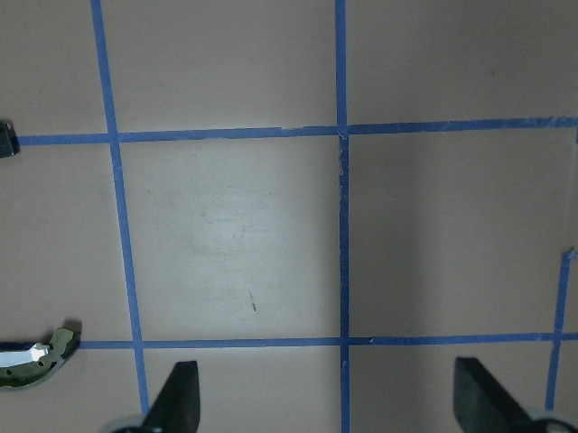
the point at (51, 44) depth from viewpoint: 41.9 centimetres
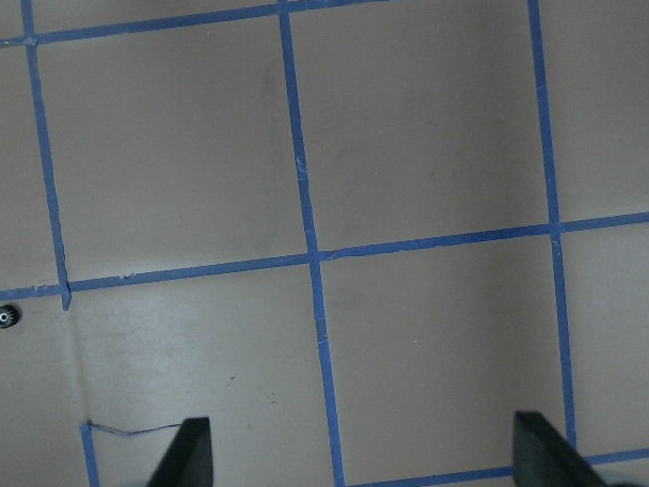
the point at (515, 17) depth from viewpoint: 47.4 centimetres
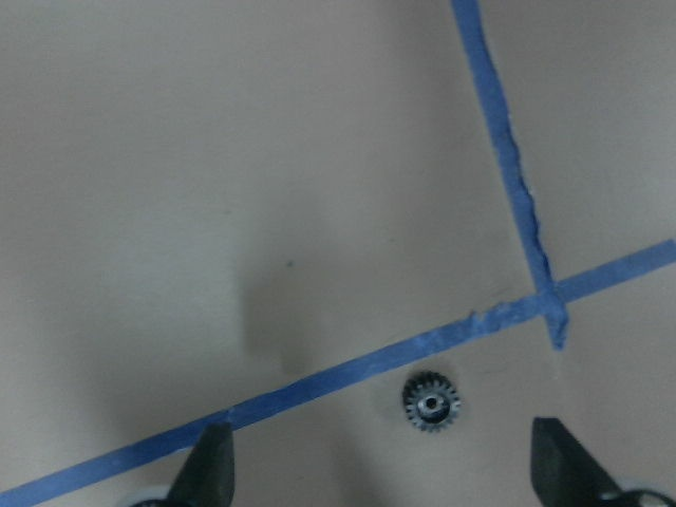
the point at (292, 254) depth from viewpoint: 19.2 centimetres
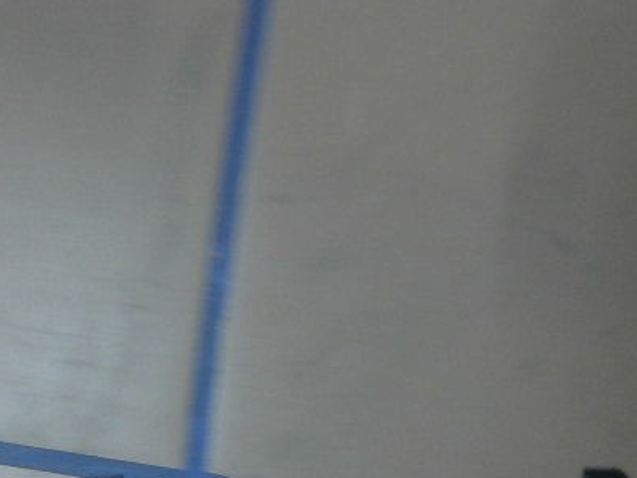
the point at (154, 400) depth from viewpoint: 30.6 centimetres
